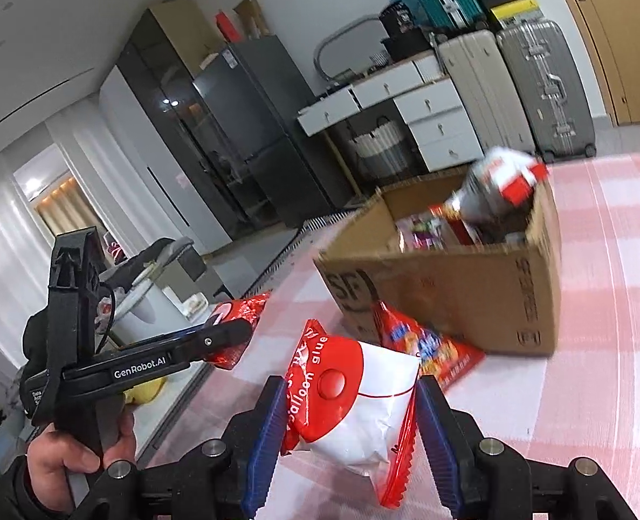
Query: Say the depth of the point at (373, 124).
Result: 2.18 metres.
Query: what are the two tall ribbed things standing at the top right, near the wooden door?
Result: two hard-shell suitcases
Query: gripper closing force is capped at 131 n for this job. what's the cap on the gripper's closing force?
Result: the closing force is capped at 131 n.
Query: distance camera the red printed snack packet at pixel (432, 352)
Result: 0.24 metres.
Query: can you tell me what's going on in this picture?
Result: a gripper is around a red and white snack packet on a pink checked cloth, with an open cardboard box of packets behind it, another hand-held gripper on the left, and a room with suitcases, white drawers and a dark fridge in the background.
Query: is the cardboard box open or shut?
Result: the cardboard box is open at the top.
